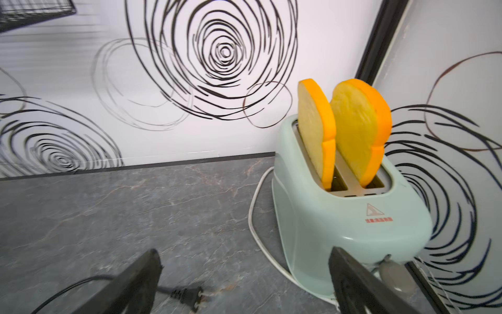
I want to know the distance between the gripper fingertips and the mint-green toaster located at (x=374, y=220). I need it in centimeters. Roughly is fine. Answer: 14
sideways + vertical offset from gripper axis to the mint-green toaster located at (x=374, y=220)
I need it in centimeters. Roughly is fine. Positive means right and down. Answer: (12, 4)
